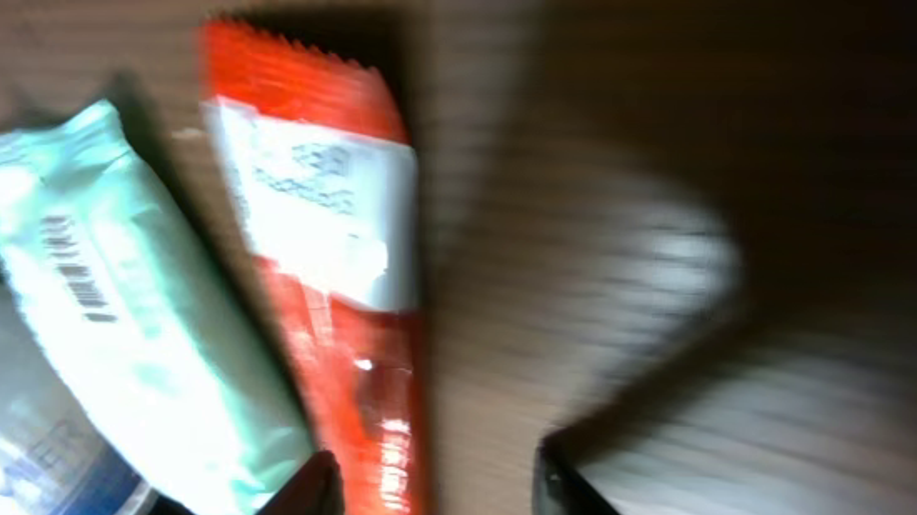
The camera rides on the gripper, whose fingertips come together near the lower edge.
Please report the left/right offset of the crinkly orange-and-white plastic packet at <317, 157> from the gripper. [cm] left by 1.4
